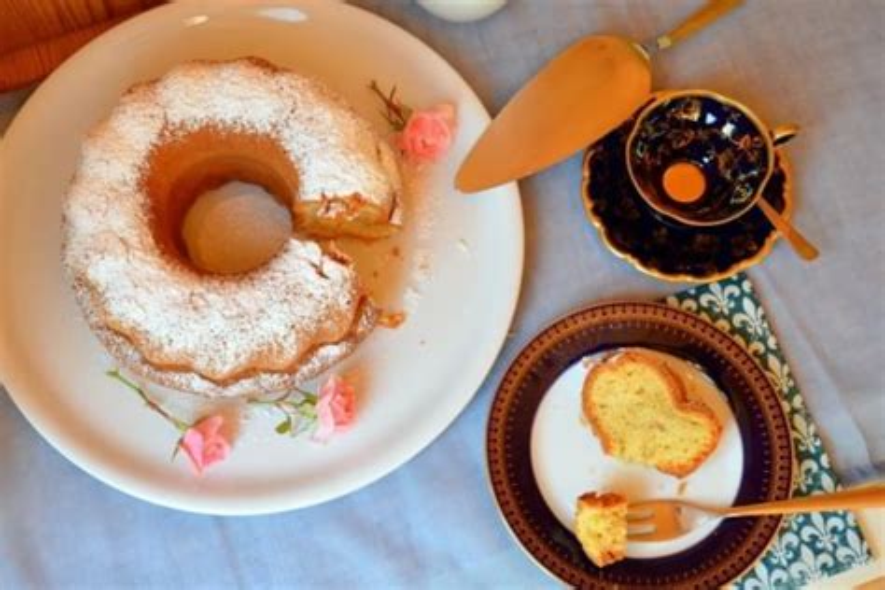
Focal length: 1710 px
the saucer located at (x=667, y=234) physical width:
12 centimetres
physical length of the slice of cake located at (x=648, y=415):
9 centimetres
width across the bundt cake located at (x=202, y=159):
20 centimetres
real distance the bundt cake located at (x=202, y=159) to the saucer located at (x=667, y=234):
30 centimetres
